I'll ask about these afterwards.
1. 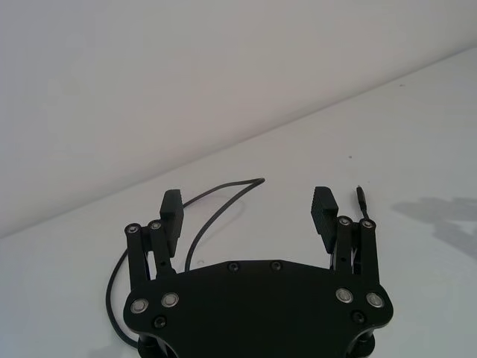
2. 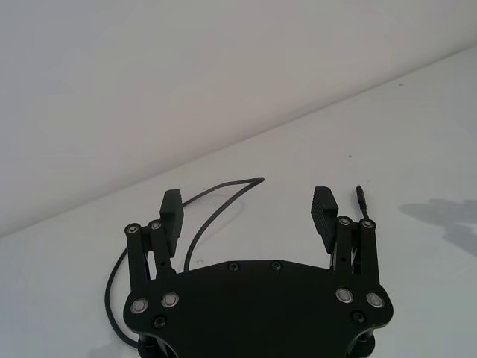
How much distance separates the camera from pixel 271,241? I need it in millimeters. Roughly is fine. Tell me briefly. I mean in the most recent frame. The distance from the camera to pixel 271,241 is 413 mm.
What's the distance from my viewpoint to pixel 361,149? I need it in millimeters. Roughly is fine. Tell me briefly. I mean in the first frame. Pixel 361,149 has a depth from the camera of 538 mm.
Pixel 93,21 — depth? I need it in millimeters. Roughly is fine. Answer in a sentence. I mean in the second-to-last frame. Relative to the camera, pixel 93,21 sits at a depth of 426 mm.
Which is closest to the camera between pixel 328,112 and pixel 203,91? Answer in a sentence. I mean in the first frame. Looking at pixel 328,112 and pixel 203,91, what sits nearer the lens is pixel 203,91.
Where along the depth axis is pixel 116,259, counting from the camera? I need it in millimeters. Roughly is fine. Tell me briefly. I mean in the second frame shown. Pixel 116,259 sits 443 mm from the camera.
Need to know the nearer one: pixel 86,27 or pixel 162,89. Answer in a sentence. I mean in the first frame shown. The nearer to the camera, of pixel 86,27 and pixel 162,89, is pixel 86,27.
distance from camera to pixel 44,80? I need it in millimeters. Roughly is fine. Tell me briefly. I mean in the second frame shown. From the lens, pixel 44,80 is about 426 mm away.
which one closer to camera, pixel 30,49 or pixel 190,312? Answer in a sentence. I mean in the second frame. Of pixel 30,49 and pixel 190,312, nearest the camera position is pixel 190,312.
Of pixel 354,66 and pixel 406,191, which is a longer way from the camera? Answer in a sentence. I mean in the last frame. When pixel 354,66 and pixel 406,191 are compared by camera distance, the farther is pixel 354,66.
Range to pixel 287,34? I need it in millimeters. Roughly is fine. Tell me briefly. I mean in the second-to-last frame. The camera is separated from pixel 287,34 by 572 mm.
